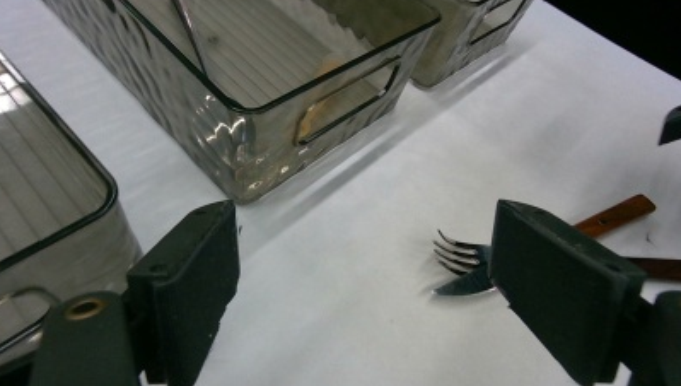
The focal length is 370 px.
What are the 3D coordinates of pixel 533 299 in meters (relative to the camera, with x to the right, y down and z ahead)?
(0.045, 0.025, 0.085)

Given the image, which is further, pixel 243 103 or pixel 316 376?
pixel 243 103

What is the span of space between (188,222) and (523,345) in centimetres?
19.6

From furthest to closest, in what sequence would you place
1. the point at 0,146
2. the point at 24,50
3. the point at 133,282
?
the point at 24,50 > the point at 0,146 > the point at 133,282

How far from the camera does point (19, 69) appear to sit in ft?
0.746

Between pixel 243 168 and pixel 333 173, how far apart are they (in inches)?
2.85

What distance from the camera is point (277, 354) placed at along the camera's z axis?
17.2 cm

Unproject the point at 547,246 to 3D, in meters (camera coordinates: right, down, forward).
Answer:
(0.044, 0.012, 0.080)

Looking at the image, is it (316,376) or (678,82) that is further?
(678,82)

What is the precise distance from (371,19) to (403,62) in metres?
0.055

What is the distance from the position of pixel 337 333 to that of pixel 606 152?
0.931 feet

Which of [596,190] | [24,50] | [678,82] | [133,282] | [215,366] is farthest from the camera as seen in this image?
[678,82]

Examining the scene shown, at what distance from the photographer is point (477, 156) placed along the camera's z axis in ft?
0.910

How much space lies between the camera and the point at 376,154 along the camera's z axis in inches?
10.06

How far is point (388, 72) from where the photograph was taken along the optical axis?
0.233 m

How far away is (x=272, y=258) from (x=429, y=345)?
3.69 inches

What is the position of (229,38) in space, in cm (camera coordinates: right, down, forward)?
(-8.5, -11.9, 28.4)

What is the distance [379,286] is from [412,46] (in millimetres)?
139

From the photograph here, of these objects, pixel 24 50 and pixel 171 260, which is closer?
pixel 171 260

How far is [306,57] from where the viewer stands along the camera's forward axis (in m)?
0.293

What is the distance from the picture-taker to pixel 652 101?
1.248 feet

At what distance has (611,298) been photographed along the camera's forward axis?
6.5cm

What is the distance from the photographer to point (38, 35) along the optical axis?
0.245 m
